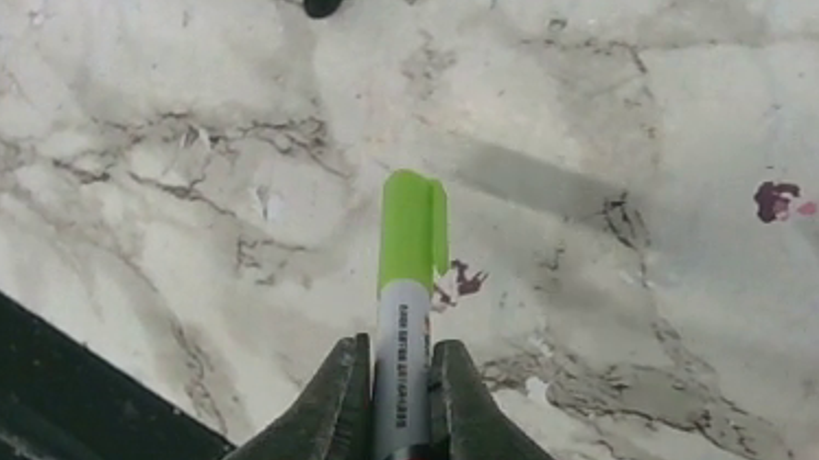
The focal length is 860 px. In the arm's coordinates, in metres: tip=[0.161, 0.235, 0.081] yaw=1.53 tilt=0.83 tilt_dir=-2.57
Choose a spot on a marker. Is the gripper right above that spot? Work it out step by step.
Marker: pixel (410, 244)
Going straight down, the gripper lands at: (422, 355)
Offset right in the image: about -0.017 m
Offset up in the image: about 0.014 m
Image right, in the arm's axes = (cos(yaw), sin(yaw)) = (cos(1.53), sin(1.53)) = (0.041, 0.999)
Image up, in the arm's axes = (-sin(yaw), cos(yaw)) = (-0.999, 0.041)
Move = offset right * image right + offset up * image up = -0.017 * (0.041, 0.999) + 0.014 * (-0.999, 0.041) = (-0.015, -0.016) m
Goal = tip + move = (0.161, 0.235) + (-0.015, -0.016) = (0.146, 0.219) m
Length of the move = sqrt((-0.015)^2 + (-0.016)^2) = 0.022 m
Lined up (within 0.02 m)? 0.022 >= 0.02, so no
